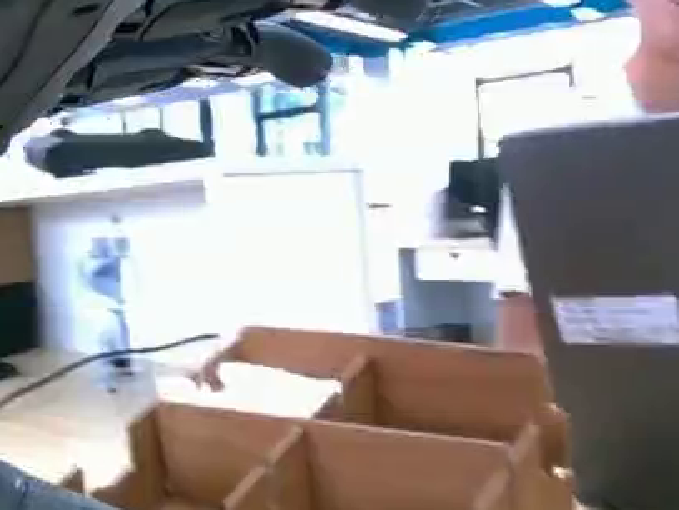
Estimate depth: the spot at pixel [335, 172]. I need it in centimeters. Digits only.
73.2
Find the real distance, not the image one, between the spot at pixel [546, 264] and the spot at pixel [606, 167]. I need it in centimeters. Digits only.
6.1
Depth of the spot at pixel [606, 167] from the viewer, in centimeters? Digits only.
33.0
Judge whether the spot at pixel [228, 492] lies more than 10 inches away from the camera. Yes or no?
yes
